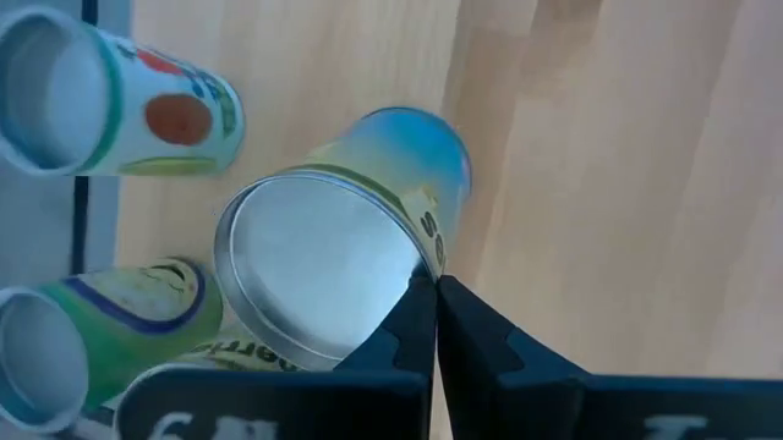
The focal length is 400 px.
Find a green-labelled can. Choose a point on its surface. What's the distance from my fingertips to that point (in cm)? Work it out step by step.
Where the fingertips would meet: at (431, 293), depth ≈ 11.0 cm
Green-labelled can: at (96, 325), depth ≈ 17.2 cm
Ahead = object depth − fingertip depth = 17.2 − 11.0 = 6.2 cm
Right of the fingertips ≈ -14.1 cm
Down from the fingertips ≈ 2.5 cm
Total distance = √(ahead² + right² + down²) = √(6.2² + (-14.1)² + 2.5²) = 15.6 cm
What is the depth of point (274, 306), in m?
0.128
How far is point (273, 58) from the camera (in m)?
0.218
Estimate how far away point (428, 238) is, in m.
0.105
